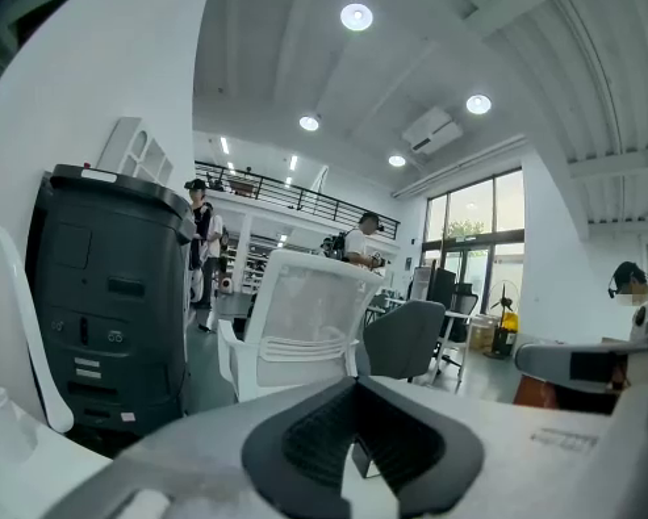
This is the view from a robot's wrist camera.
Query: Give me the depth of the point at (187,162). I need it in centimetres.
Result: About 283.0 centimetres from the camera.
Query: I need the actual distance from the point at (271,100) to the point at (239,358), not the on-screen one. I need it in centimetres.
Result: Looks like 610.4 centimetres.
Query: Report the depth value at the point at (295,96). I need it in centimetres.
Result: Roughly 429.4 centimetres.
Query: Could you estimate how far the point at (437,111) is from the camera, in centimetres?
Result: 337.3 centimetres, roughly.
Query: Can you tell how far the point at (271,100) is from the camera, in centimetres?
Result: Roughly 449.4 centimetres from the viewpoint.
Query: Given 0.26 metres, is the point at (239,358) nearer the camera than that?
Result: No
